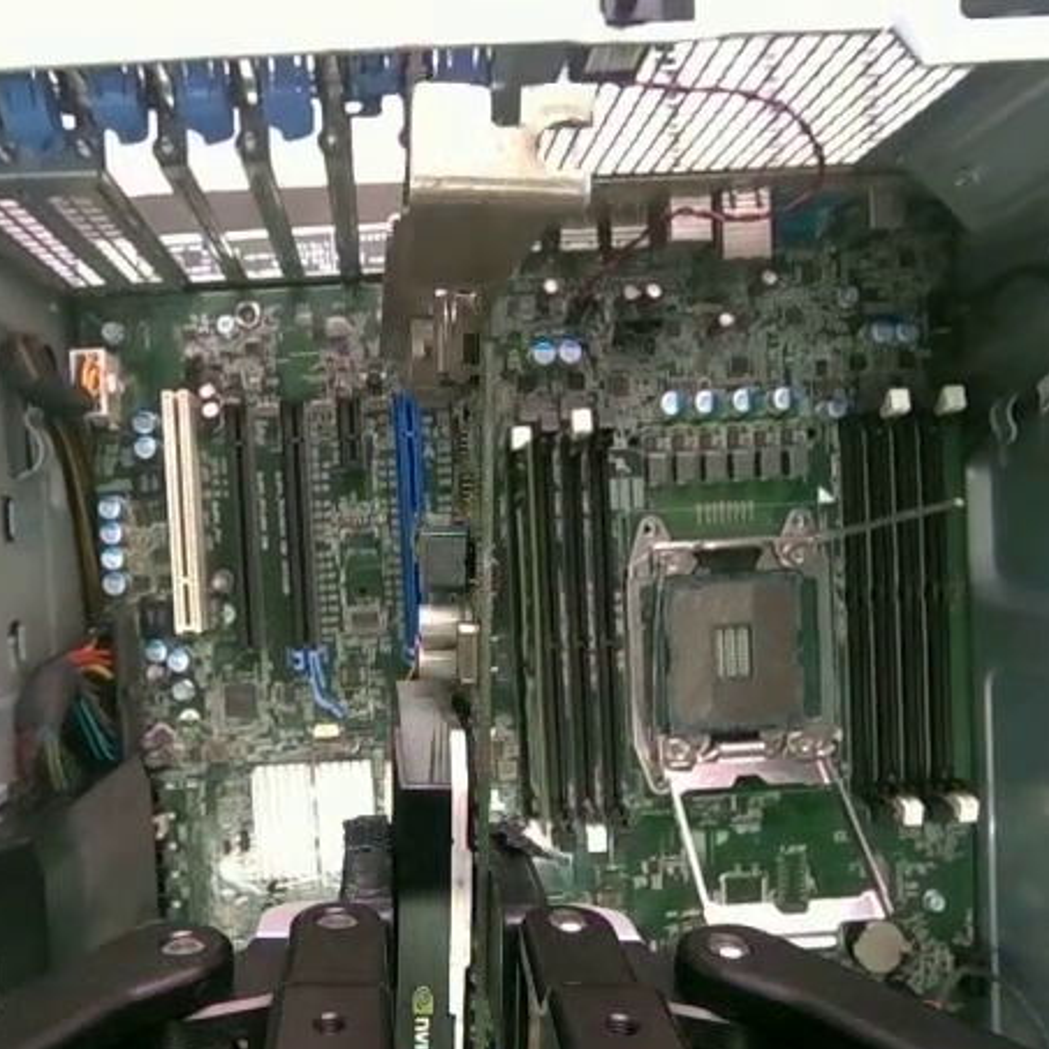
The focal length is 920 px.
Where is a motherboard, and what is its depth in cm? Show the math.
Pixel: (686, 503)
Edges: (137, 634), (963, 588)
Span in pixels = sqrt((963 - 137)^2 + (634 - 588)^2) = 827 px
Physical span ≈ 30.4 cm
Depth = focal length * physical span / span in pixels = 920 * 30.4 / 827 = 33.8 cm
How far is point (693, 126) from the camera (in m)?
0.254
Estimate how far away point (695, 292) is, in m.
0.330
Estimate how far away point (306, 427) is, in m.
0.330
